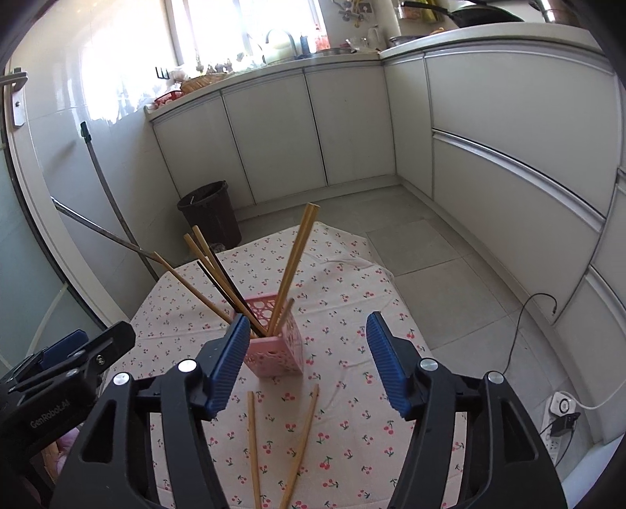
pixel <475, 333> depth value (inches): 20.9
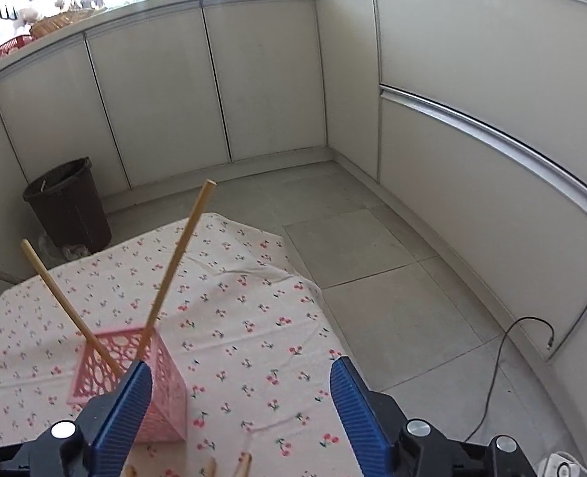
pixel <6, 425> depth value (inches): 9.0
